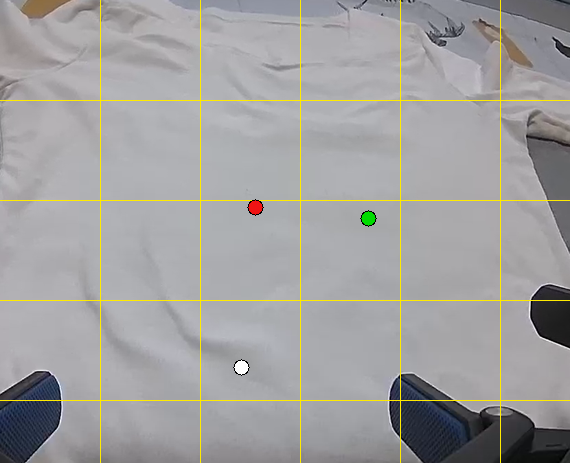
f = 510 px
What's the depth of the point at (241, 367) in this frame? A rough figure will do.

approx. 27 cm

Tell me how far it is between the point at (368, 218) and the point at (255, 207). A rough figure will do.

approx. 8 cm

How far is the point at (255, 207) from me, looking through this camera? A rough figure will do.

approx. 35 cm

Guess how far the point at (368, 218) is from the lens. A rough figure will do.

approx. 36 cm

